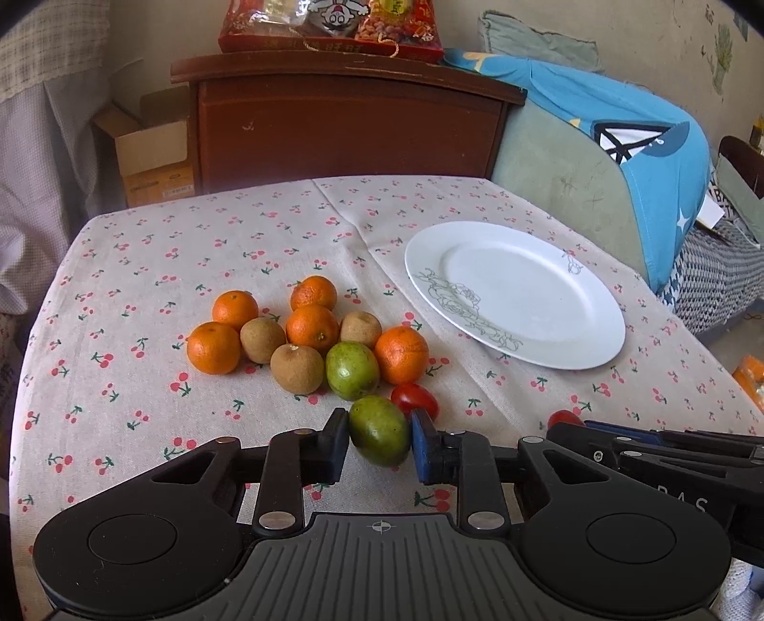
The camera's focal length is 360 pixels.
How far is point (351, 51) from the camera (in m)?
0.48
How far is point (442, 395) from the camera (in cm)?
20.1
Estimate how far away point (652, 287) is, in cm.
33.9
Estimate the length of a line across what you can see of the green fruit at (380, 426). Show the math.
Real size ≈ 2.9 cm
Edge pixels: (380, 395), (380, 465)
Size in the image = 465 − 395 = 70 px
